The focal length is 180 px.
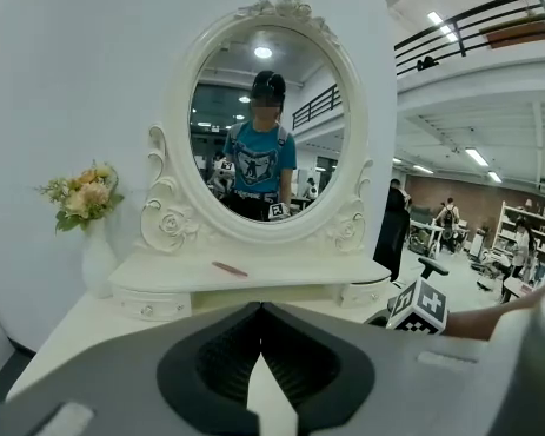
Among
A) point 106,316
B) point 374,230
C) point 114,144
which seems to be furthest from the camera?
point 374,230

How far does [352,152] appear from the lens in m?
0.505

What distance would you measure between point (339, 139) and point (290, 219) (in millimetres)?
292

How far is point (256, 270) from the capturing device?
16.63 inches

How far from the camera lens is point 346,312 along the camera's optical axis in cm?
43.0

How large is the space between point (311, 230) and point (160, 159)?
433mm

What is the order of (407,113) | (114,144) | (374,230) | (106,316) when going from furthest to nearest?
(407,113) → (374,230) → (114,144) → (106,316)

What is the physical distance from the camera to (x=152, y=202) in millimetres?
370

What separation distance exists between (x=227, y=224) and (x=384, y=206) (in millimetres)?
581

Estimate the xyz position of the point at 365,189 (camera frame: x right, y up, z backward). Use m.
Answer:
(0.297, 0.091, -0.533)

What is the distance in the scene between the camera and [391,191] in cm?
121.5

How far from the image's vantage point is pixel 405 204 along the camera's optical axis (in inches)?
46.94

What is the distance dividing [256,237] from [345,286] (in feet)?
0.906

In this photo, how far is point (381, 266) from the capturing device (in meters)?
0.517

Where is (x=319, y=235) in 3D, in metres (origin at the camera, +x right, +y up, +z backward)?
(0.142, -0.051, -0.526)

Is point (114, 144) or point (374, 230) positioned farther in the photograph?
point (374, 230)

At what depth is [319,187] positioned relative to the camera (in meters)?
0.527

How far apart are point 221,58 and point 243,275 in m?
0.548

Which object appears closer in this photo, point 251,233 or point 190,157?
point 190,157

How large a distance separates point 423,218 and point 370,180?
497.8 cm

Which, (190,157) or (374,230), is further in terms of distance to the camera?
(374,230)

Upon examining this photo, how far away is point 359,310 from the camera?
1.444ft

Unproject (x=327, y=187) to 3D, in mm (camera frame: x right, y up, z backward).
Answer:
(169, 91, -530)
